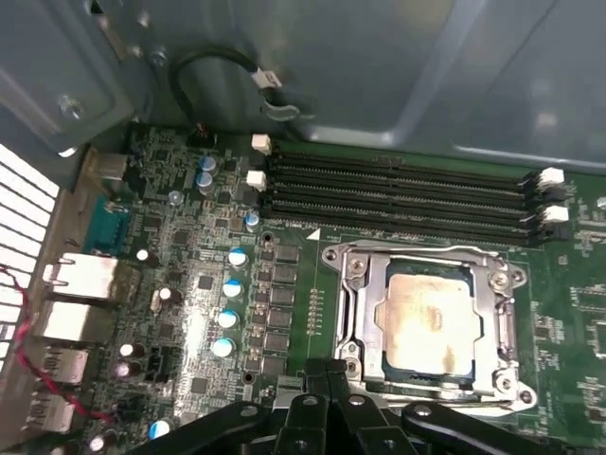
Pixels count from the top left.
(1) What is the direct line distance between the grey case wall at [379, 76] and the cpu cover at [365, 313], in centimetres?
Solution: 10.5 centimetres
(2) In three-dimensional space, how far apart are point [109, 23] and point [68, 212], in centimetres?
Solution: 7.9 centimetres
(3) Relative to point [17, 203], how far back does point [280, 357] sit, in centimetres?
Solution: 3.5 centimetres
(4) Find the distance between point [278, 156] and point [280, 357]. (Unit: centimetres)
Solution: 9.9 centimetres
